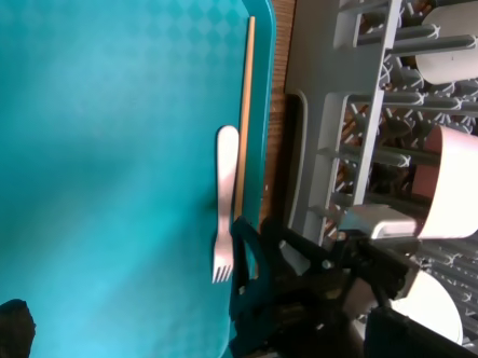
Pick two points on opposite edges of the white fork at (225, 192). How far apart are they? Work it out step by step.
Actual size ≈ 15.8 cm
Edges: (223, 281), (228, 127)
Apparent size = √((228 − 223)² + (281 − 127)²) = 154 px
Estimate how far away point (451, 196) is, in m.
0.312
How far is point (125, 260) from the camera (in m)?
0.319
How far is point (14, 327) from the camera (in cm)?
8.6
